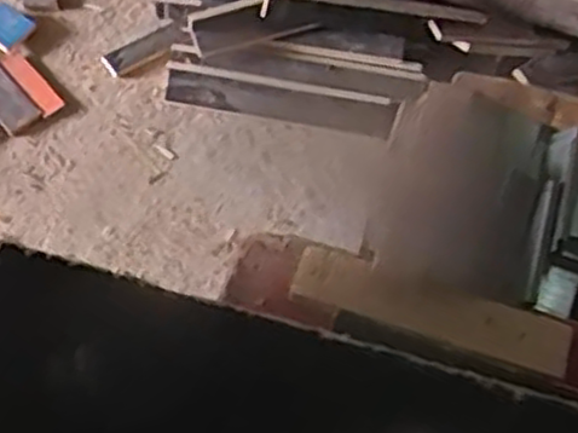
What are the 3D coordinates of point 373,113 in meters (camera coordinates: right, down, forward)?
(0.144, -0.180, 1.519)

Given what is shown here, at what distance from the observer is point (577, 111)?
2.395 ft

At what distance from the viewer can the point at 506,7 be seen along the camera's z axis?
1.587 metres

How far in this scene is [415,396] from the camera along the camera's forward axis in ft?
0.655

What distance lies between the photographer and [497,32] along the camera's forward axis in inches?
61.58

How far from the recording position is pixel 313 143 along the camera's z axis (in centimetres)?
150.1

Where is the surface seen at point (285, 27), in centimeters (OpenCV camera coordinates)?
(-0.6, -32.9, 149.5)

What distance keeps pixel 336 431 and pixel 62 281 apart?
0.073 metres

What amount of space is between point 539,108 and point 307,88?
80.6 cm

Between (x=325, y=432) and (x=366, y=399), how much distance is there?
0.039ft

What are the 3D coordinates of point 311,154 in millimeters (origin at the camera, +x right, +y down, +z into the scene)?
(37, -108, 1497)

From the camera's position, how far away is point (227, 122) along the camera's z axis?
152.3 cm

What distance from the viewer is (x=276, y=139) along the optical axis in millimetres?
1508

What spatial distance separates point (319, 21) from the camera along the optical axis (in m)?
1.505

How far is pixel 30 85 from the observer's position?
1526 mm

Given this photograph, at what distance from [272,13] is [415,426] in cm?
135.9

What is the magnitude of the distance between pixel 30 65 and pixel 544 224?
111.0cm

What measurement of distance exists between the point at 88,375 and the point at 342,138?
1313 mm
